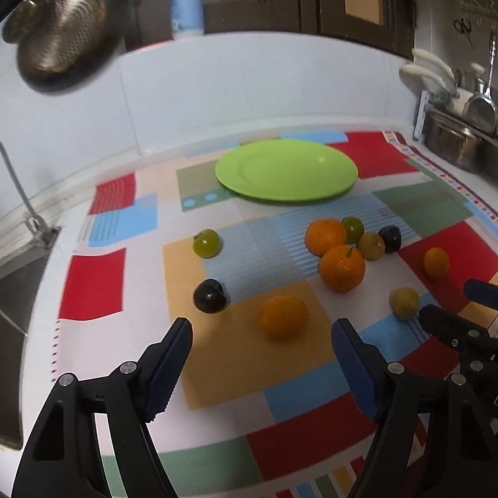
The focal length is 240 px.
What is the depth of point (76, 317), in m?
0.179
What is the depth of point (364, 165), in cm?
37.2
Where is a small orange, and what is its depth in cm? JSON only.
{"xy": [283, 316], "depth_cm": 16.0}
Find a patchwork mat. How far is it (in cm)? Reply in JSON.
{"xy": [103, 276], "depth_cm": 22.1}
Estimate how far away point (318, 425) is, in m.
0.126
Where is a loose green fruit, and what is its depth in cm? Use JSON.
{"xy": [206, 243], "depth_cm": 22.1}
